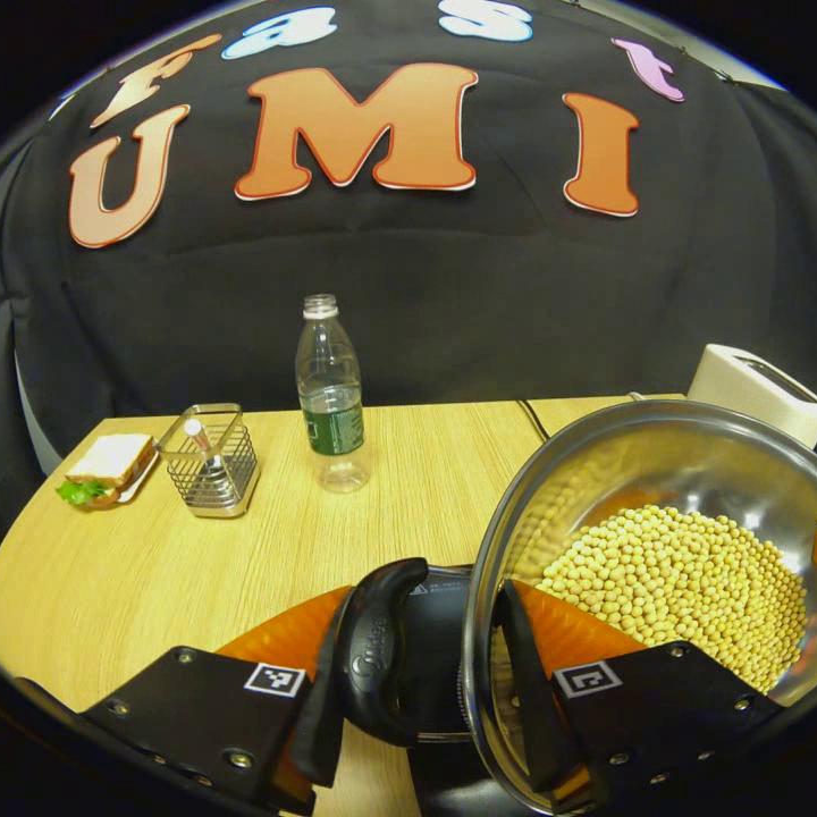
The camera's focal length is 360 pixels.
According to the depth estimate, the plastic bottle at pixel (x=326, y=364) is 313 mm from the camera.
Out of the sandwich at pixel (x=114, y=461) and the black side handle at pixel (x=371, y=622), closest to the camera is the black side handle.
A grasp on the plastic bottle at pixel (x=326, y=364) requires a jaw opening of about 59 mm.
